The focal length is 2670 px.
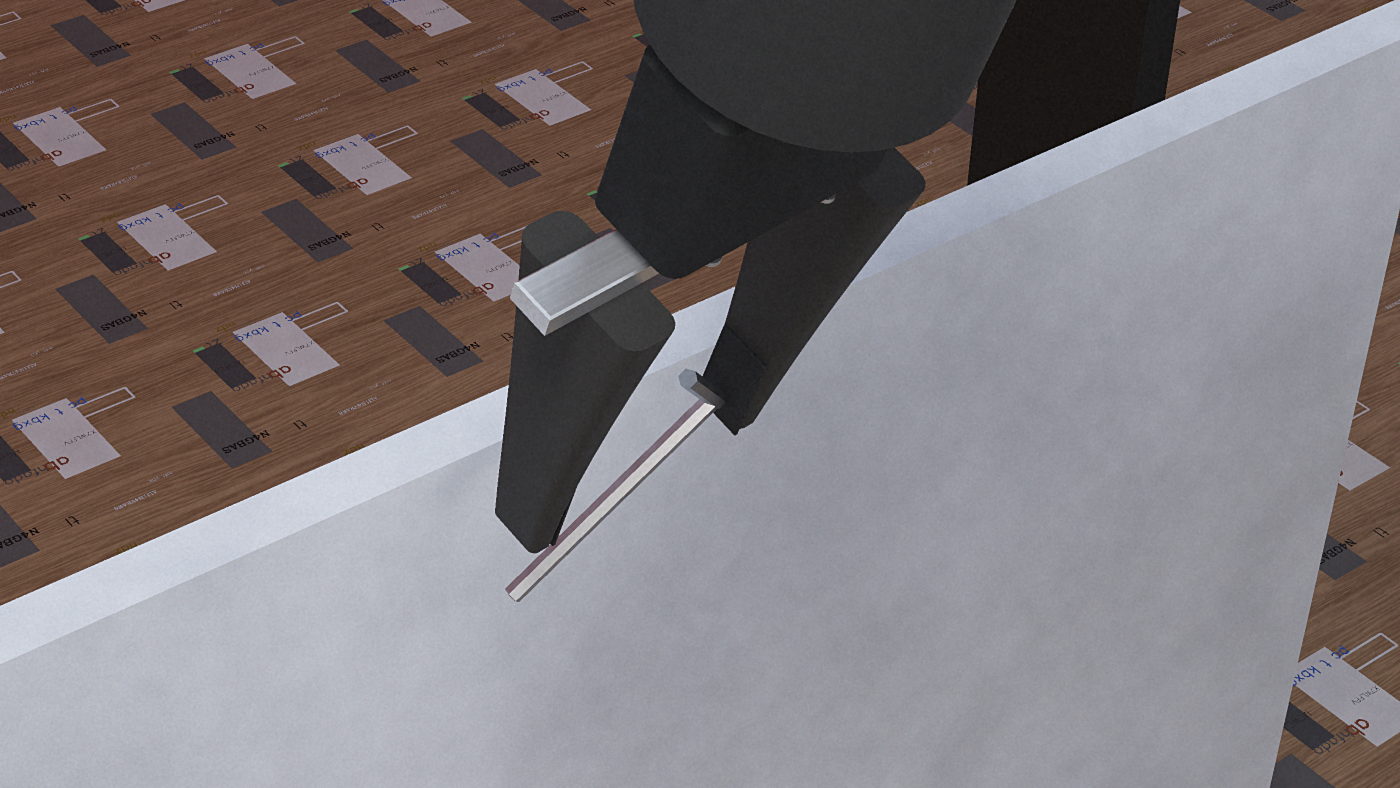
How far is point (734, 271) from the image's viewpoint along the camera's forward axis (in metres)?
2.444

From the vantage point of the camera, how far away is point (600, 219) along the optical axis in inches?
98.64

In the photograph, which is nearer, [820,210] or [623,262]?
[623,262]

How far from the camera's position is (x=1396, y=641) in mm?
2074

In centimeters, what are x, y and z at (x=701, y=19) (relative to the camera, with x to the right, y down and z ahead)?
(0.0, -6.8, 48.6)

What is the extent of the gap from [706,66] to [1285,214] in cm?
51.5

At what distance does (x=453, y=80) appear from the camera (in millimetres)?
2696

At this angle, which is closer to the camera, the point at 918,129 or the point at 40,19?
the point at 918,129

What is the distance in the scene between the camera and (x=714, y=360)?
64.4 cm

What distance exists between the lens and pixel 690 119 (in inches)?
19.92

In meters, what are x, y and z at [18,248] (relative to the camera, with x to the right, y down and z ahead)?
(-0.623, -0.133, 2.443)

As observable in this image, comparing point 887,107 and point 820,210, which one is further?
point 820,210

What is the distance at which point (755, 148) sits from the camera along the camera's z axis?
513 mm

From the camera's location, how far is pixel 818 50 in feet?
1.566

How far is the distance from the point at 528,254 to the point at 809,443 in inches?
12.49

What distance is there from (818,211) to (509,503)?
9.7 centimetres

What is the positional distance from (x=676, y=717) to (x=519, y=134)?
5.848 ft
